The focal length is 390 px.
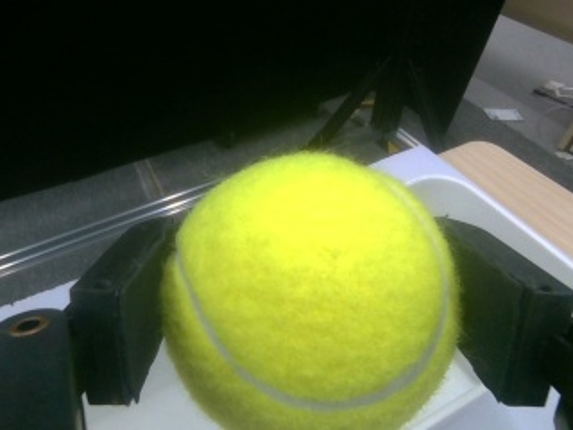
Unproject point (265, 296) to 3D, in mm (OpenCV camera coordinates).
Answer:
(-4, 15, 73)

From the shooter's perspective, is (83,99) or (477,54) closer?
(83,99)

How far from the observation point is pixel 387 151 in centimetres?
147.4

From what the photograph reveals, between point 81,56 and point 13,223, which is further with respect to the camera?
point 13,223

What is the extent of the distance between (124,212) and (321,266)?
4.088 feet

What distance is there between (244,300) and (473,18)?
1.323 meters

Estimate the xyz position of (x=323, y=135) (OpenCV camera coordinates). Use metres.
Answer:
(0.133, -0.290, 1.426)

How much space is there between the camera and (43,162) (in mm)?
1047

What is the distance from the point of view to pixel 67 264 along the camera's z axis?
1.080 meters

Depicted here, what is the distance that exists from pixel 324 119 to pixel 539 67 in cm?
120.0

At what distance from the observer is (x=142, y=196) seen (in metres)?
1.255

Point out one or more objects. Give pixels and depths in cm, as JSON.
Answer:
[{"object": "tennis ball", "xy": [310, 291], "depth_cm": 7.3}]

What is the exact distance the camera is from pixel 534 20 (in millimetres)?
1446

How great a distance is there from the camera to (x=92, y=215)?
1189mm

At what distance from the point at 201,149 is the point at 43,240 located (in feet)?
1.965

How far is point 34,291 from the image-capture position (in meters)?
1.019

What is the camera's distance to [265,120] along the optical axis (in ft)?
4.377

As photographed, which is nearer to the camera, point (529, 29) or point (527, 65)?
point (527, 65)
